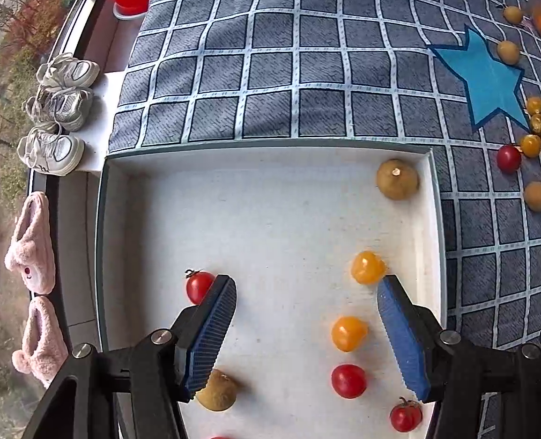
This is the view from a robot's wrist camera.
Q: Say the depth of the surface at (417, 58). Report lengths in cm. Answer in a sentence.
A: Its depth is about 19.0 cm.
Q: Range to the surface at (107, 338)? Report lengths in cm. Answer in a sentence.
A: It's roughly 15.2 cm from the lens.
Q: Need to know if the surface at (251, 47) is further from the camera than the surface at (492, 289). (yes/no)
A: Yes.
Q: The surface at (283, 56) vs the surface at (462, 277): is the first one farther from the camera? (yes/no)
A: Yes.
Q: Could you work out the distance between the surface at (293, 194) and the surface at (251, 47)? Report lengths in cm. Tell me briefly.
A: 13.0 cm or so.
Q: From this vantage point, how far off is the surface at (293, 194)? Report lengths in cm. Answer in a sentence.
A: I'd estimate 18.6 cm.
